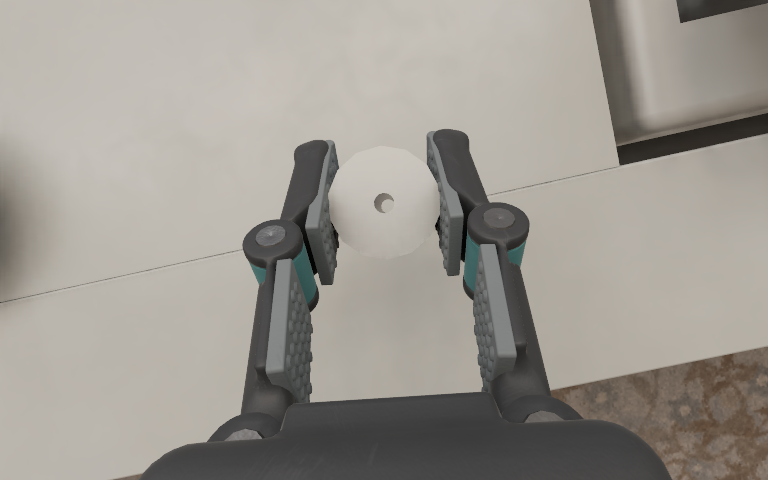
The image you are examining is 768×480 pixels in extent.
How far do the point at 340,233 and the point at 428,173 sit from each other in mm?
31

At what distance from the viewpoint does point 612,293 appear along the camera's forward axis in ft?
0.843

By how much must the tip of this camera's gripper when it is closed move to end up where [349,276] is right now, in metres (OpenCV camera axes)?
(-0.022, 0.039, 0.124)

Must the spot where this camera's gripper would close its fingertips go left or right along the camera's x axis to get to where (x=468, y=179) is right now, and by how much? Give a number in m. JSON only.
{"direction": "right", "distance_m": 0.024}

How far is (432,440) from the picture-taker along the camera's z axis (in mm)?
54

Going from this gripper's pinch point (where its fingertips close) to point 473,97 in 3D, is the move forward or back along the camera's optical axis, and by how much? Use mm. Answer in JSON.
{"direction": "forward", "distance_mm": 116}

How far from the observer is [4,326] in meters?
0.266

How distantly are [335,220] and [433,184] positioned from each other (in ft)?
0.099

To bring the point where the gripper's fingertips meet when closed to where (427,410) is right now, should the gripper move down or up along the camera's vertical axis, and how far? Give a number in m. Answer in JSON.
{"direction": "down", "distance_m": 0.041}

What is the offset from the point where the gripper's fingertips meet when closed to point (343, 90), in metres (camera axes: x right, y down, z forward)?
(-0.025, -0.075, 0.117)

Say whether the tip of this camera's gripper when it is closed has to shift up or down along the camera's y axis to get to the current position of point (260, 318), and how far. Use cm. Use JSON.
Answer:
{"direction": "down", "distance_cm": 3.3}

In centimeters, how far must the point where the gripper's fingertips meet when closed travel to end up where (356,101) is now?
13.7

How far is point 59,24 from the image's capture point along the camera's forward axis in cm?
25.3

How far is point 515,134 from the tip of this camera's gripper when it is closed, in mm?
149

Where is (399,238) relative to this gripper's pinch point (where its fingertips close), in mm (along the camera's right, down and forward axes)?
(4, 16, -15)

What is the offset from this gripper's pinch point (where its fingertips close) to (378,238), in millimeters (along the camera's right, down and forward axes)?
(-2, 16, -15)

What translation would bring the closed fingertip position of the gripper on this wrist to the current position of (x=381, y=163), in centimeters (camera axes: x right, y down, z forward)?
(-0.1, -0.6, -1.6)

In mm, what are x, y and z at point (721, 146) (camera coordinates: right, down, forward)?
(204, -57, 250)

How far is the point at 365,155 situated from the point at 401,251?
0.097 ft

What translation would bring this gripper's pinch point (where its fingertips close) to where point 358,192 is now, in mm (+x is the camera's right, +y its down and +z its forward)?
(-7, 2, -15)
